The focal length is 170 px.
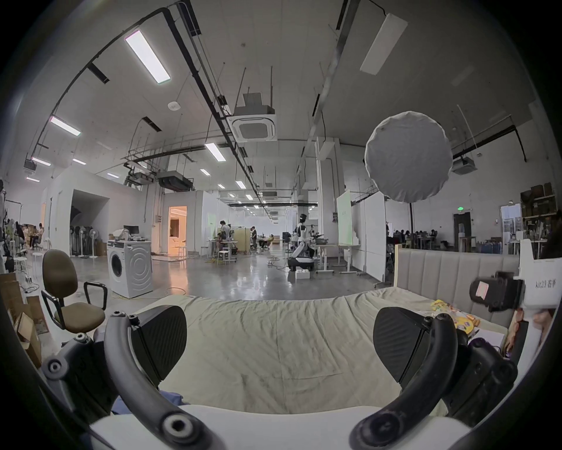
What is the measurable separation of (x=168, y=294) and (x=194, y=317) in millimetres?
2043

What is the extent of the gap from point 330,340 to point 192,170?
343.55 inches

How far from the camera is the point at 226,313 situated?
3.008ft

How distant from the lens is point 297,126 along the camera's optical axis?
5769 mm

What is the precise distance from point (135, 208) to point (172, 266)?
4.019 m

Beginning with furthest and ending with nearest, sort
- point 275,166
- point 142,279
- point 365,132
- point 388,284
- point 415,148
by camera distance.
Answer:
point 275,166, point 365,132, point 388,284, point 142,279, point 415,148

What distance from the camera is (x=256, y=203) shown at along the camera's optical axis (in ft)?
26.867

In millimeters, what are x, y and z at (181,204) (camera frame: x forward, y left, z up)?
(6837, 4614, 992)

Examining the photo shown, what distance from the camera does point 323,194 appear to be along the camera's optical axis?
6.442 meters

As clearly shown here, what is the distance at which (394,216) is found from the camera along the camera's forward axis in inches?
337.87

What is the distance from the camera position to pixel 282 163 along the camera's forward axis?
8.287 meters

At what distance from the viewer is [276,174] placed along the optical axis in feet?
28.943

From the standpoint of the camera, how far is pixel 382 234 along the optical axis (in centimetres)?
273.7

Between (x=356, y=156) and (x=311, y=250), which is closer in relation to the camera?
(x=311, y=250)

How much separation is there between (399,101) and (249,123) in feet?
15.948

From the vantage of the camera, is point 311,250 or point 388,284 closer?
point 388,284

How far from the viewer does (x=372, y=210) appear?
3160 mm

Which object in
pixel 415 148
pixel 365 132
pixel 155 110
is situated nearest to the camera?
pixel 415 148

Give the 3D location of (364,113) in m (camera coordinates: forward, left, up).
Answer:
(4.521, -2.909, 3.935)

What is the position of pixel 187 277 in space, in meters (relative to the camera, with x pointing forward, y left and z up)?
(3.553, 2.288, -1.255)

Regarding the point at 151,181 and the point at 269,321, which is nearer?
the point at 269,321

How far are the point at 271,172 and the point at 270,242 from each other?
12.502 feet

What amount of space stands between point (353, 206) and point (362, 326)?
4.162 m
